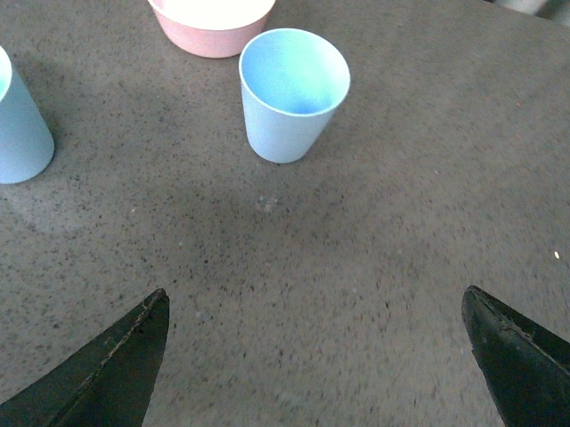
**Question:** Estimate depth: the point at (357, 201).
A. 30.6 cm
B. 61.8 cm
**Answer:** A

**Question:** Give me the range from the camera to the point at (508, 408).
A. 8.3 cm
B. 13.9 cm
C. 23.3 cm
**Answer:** A

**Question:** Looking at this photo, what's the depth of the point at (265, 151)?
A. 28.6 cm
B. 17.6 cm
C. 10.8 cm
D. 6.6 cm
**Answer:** A

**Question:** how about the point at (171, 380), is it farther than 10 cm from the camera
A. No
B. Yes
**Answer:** B

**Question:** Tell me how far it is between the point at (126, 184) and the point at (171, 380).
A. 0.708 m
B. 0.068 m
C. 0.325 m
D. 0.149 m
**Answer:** D

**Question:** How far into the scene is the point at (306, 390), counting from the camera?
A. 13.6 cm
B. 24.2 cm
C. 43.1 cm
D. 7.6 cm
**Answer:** B

